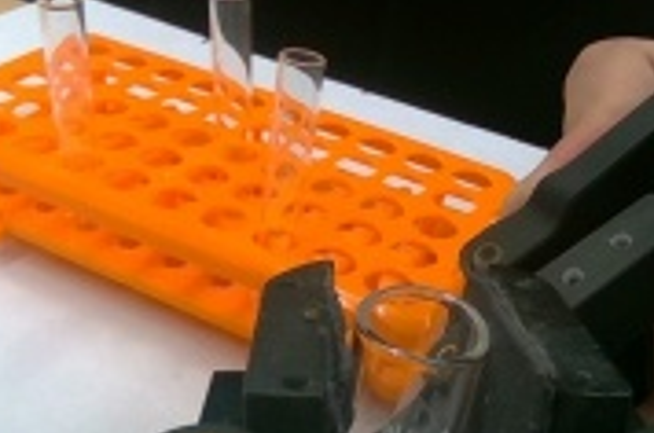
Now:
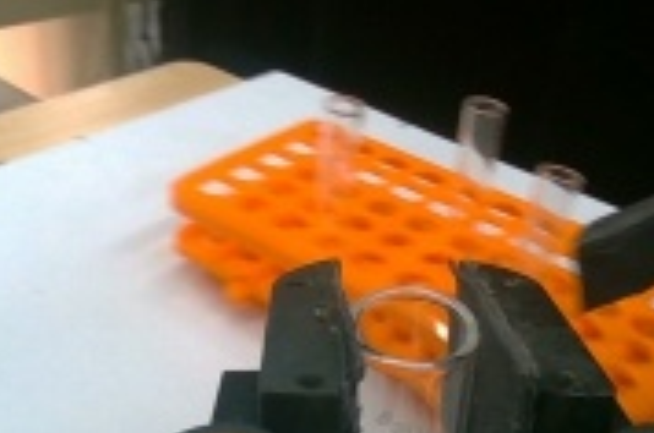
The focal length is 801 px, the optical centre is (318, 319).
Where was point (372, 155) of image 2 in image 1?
[146, 68]
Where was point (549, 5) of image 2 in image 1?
out of view
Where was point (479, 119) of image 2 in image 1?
[223, 6]
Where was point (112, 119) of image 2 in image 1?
out of view
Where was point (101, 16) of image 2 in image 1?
out of view
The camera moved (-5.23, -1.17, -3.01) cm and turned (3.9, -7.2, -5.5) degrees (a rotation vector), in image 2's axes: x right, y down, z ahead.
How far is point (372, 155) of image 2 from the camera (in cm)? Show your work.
Match in image 1: (146, 68)
Lens distortion: small
With the camera's turn undone = (146, 68) rotated by (-3.9, 7.2, 5.5) degrees = (272, 120)
Parallax in x = 272 - 372 = -100 px
Pixels from centre = 272 - 318 = -46 px
Depth = (focal length * move right - pixels from centre * move ahead) / parallax = (801 * (-5.23) - (-46) * (-3.01)) / (-100) = (-4189.23 - 138.46) / (-100) = -4327.69 / (-100) = 43.3 cm
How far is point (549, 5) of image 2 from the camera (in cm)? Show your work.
Match in image 1: out of view, so can't triangulate
Estimated depth ≈ 108.6 cm
